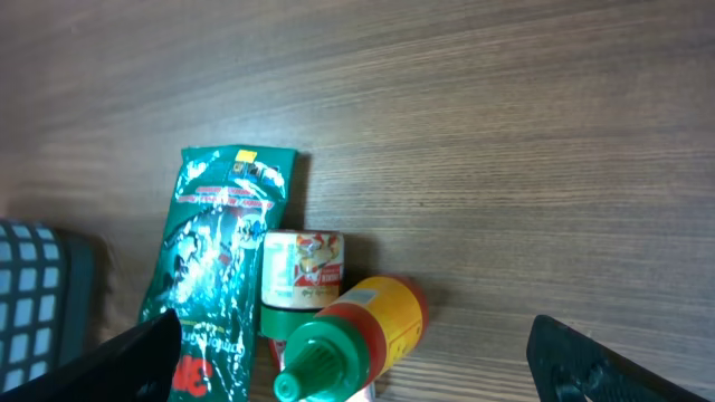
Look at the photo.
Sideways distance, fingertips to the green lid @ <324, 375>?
My estimate is 1.3 cm to the left.
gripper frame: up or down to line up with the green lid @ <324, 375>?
Go down.
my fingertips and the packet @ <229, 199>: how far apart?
27.7 cm in a straight line.
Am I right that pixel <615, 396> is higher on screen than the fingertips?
No.
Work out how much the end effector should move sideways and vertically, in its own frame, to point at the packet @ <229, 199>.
The alignment correction needed for the packet @ <229, 199> in the gripper's own frame is 12.0 cm to the left and 7.1 cm down.
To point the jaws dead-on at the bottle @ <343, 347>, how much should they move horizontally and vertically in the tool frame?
It's 0.5 cm to the left and 6.3 cm down in the gripper's frame.
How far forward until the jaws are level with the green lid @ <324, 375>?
Looks like 4.0 cm.
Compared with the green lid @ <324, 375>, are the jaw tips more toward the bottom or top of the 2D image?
The jaw tips are closer to the top edge than the green lid @ <324, 375>.
